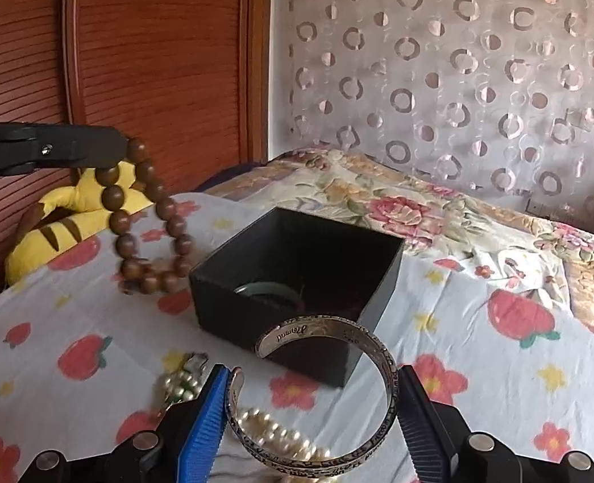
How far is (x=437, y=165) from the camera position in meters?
1.941

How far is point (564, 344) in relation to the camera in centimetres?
24.7

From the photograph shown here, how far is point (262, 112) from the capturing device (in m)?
2.234

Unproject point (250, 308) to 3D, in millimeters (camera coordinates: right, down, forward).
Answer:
(-30, 44, 226)

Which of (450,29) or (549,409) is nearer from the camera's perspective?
(549,409)

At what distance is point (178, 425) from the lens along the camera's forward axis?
80 millimetres

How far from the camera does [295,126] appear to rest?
2.293 m

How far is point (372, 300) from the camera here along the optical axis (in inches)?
8.78

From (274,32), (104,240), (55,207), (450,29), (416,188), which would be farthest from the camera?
(274,32)

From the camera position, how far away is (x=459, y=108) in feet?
5.669

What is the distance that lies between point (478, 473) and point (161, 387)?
8.71 inches

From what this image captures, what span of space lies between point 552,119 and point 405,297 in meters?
1.868

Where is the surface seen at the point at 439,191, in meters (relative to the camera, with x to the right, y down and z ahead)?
(0.554, -0.207, 1.288)

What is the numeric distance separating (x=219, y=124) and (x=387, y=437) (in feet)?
4.075

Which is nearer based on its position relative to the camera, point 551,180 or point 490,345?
point 490,345

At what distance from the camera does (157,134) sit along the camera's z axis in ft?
3.292

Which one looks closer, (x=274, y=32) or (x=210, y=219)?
(x=210, y=219)

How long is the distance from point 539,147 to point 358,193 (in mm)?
1237

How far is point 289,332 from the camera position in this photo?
130mm

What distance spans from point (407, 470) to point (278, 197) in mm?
965

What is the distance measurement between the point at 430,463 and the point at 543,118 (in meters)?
2.060

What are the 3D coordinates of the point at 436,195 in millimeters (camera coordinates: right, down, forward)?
(527, -186, 1259)

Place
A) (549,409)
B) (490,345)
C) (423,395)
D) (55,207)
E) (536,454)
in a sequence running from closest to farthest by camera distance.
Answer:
(423,395) < (536,454) < (549,409) < (490,345) < (55,207)
